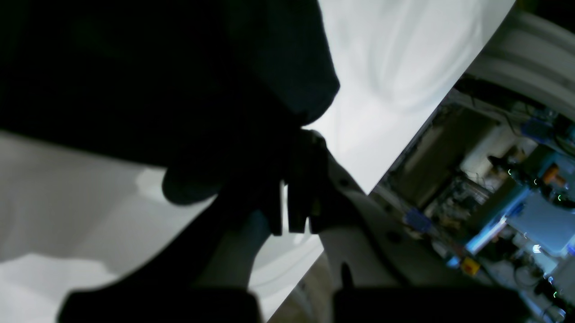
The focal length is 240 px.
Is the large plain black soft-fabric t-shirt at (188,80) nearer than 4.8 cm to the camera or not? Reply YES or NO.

NO

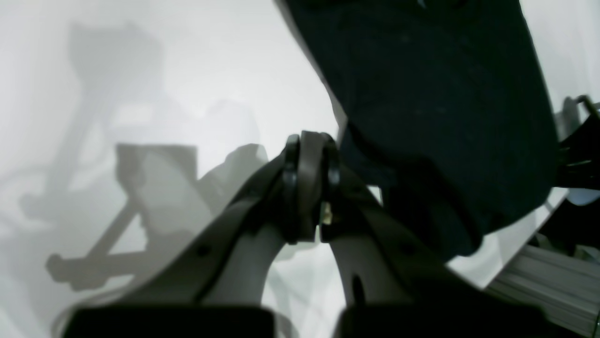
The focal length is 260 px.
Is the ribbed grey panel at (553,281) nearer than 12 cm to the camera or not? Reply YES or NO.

NO

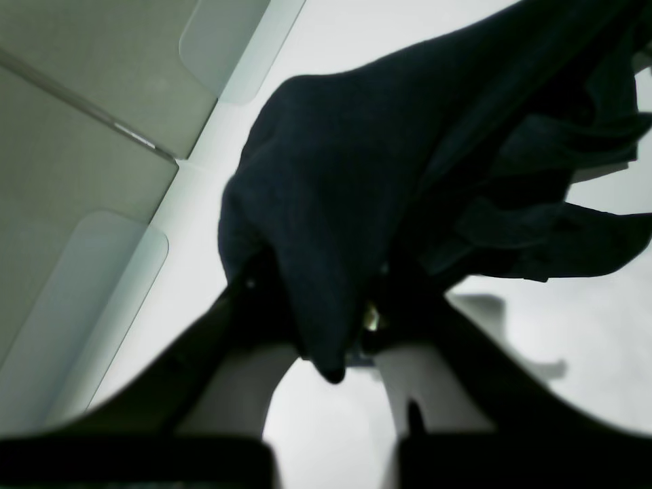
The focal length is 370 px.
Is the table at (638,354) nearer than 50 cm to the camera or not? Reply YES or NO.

YES

